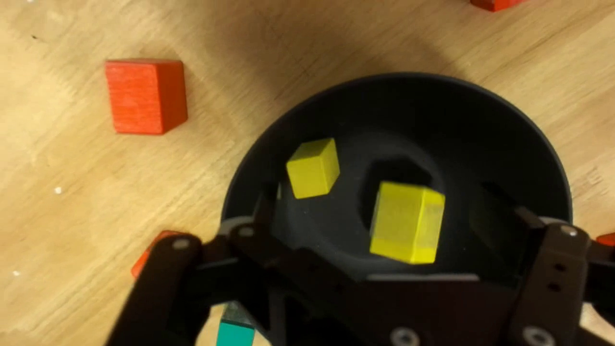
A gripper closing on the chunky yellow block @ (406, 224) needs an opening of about 3.8 cm.
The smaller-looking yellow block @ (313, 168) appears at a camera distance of 18.8 cm.
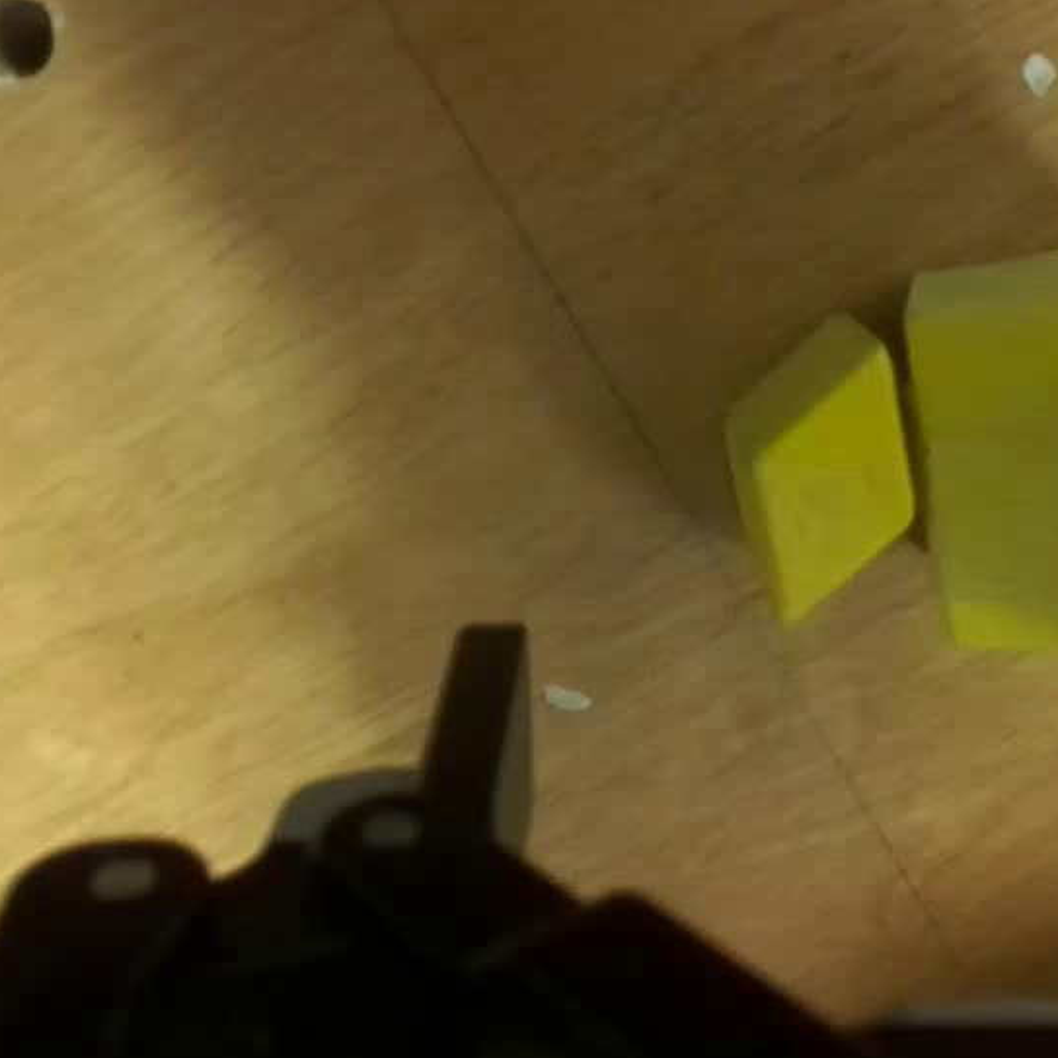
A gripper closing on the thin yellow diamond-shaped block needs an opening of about 2.2 cm.
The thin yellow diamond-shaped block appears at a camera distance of 16.9 cm.
